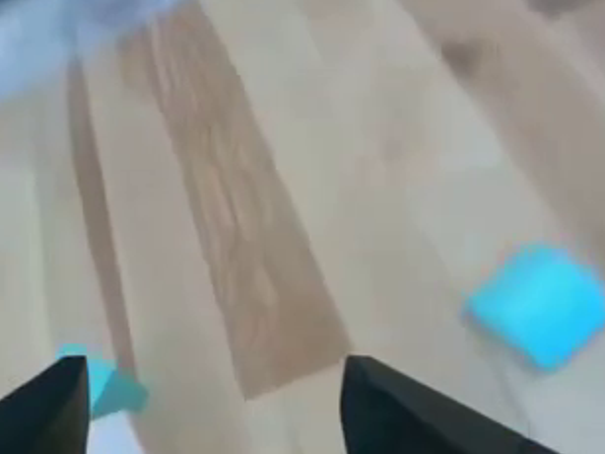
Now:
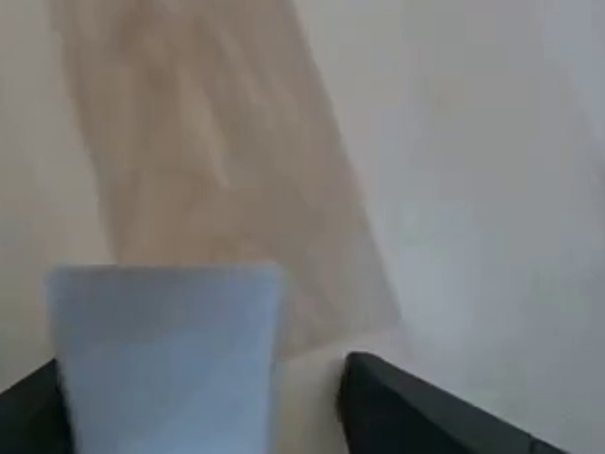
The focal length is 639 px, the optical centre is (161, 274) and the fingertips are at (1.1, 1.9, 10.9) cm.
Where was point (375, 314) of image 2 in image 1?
[342, 354]
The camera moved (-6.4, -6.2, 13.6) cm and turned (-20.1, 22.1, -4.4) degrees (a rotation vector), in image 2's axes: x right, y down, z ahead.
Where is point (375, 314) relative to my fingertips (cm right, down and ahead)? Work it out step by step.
Match in image 1: (342, 354)
Lens distortion: small
Without the rotation = (342, 354) rotated by (20.1, -22.1, 4.4) degrees = (91, 129)
Parallax in x = 91 − 375 = -284 px
Pixels from centre = 91 − 161 = -70 px
Depth = (focal length × move right − pixels from centre × move ahead) / parallax = (639 × (-6.4) − (-70) × 13.6) / (-284) = (-4089.6 − (-952)) / (-284) = -3137.6 / (-284) = 11.0 cm
Right of the camera = (x − centre x) × depth / focal length = (375 − 161) × 11.0 / 639 = 3.7 cm
Down from the camera = (y − centre y) × depth / focal length = (314 − 274) × 11.0 / 639 = 0.7 cm
Offset = (right, down, depth) − fingertips = (3.7, 0.7, 11.0) − (1.1, 1.9, 10.9) = (2.6, -1.2, 0.1) cm
Would closing now pinch that exact spot? maybe
